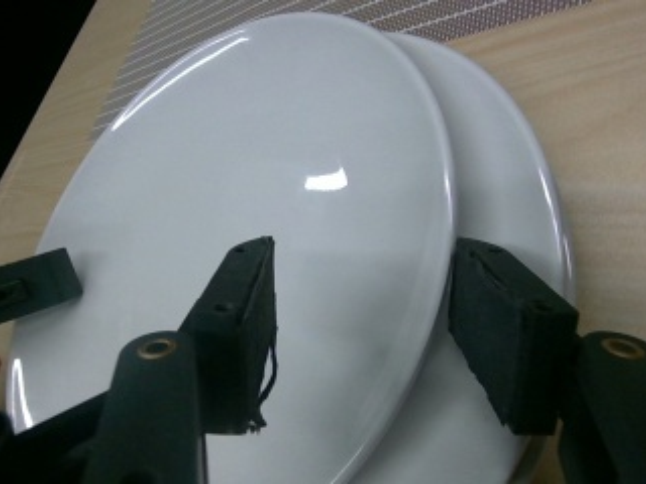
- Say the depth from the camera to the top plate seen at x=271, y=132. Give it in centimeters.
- It's roughly 19 centimeters from the lens.
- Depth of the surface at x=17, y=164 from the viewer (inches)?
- It's 17 inches away.
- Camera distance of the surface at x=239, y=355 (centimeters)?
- Estimated at 7 centimeters.
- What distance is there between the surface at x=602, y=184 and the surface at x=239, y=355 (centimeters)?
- Roughly 11 centimeters.
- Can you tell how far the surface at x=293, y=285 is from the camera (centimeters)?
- Estimated at 15 centimeters.
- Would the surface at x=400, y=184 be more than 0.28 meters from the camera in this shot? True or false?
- false
